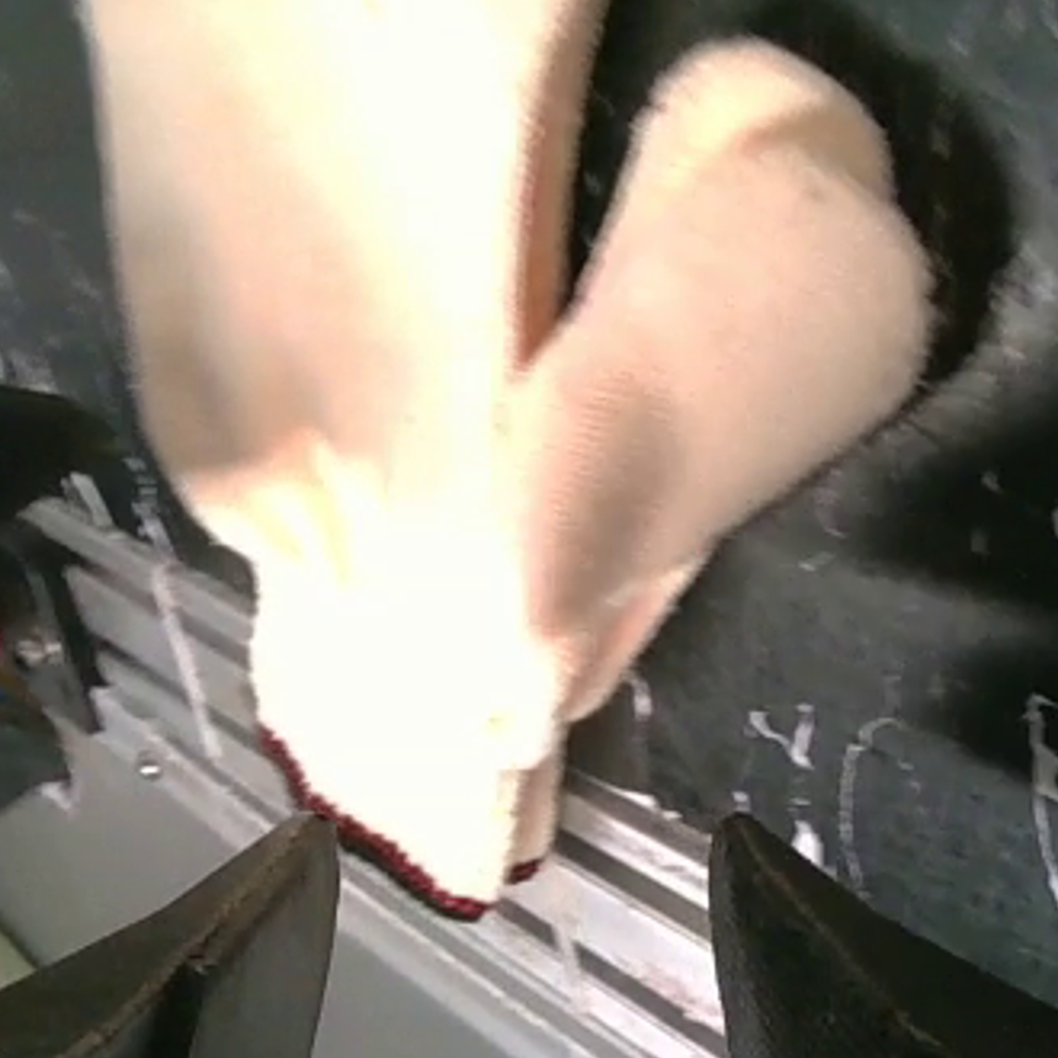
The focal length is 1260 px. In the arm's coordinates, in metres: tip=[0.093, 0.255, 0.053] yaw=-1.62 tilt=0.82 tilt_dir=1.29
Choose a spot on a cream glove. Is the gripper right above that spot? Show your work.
Cream glove: at (472, 482)
Going straight down, the gripper lands at: (765, 678)
Error right in the picture: about -0.037 m
Error up in the picture: about 0.023 m
Picture right, in the arm's axes = (cos(yaw), sin(yaw)) = (cos(-1.62), sin(-1.62)) = (-0.049, -0.999)
Picture up, in the arm's axes = (-sin(yaw), cos(yaw)) = (0.999, -0.049)
Move = error right * picture right + error up * picture up = -0.037 * (-0.049, -0.999) + 0.023 * (0.999, -0.049) = (0.025, 0.036) m
Goal = tip + move = (0.093, 0.255) + (0.025, 0.036) = (0.118, 0.291) m
Length of the move = sqrt(0.025^2 + 0.036^2) = 0.044 m
Lined up (within 0.02 m)? 0.044 >= 0.02, so no
